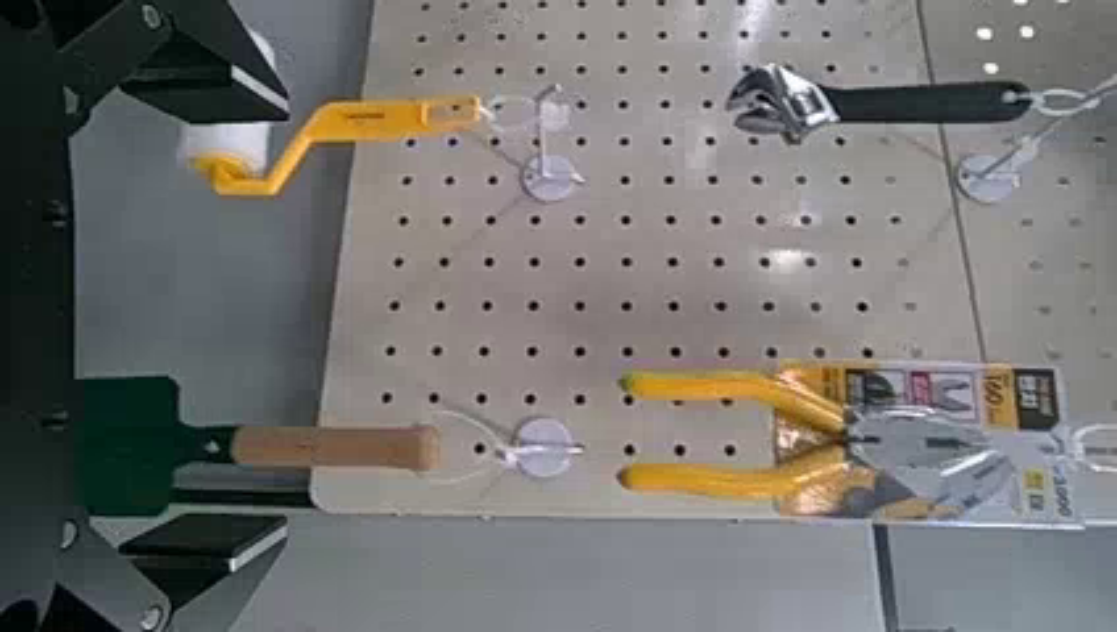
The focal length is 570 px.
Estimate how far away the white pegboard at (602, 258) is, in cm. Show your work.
Real span ≈ 39.5 cm
Endpoints: (341, 258), (962, 258)
Apparent span = 962 − 341 = 621 px
Depth = focal length × real span / apparent span = 570 × 39.5 / 621 = 36.3 cm
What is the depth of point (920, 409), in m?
0.254
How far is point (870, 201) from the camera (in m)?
0.367
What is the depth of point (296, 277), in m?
0.397
